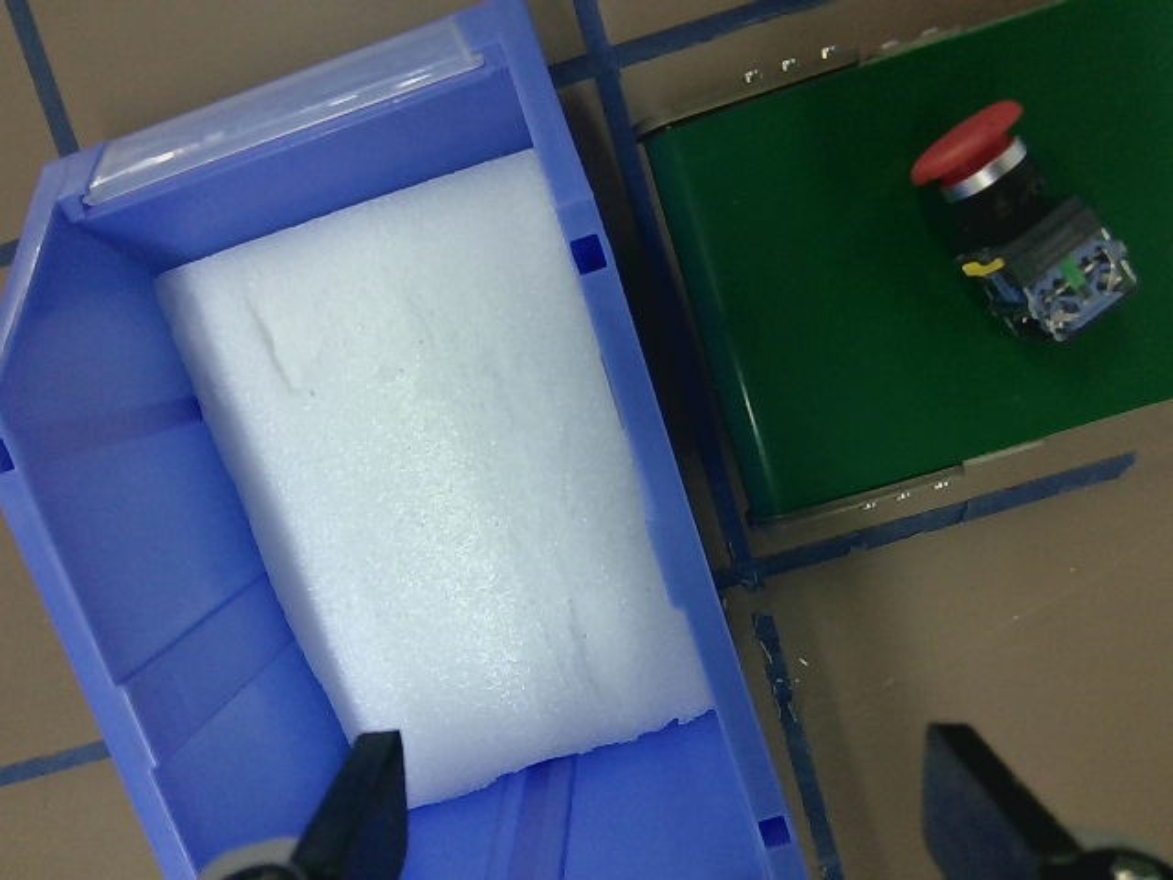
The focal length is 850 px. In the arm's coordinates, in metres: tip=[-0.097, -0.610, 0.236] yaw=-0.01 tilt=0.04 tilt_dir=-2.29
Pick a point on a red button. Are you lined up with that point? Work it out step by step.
Red button: pixel (979, 138)
Spot straight below the gripper: (634, 511)
Gap right in the image ~ 0.113 m
Gap up in the image ~ 0.138 m
Image right, in the arm's axes = (cos(yaw), sin(yaw)) = (cos(-0.01), sin(-0.01)) = (1.000, -0.010)
Image up, in the arm's axes = (-sin(yaw), cos(yaw)) = (0.010, 1.000)
Move = gap right * image right + gap up * image up = 0.113 * (1.000, -0.010) + 0.138 * (0.010, 1.000) = (0.114, 0.137) m
Goal = tip + move = (-0.097, -0.610) + (0.114, 0.137) = (0.017, -0.473) m
Distance to move = sqrt(0.114**2 + 0.137**2) = 0.178 m
Lined up (within 0.02 m)? 0.178 >= 0.02, so no
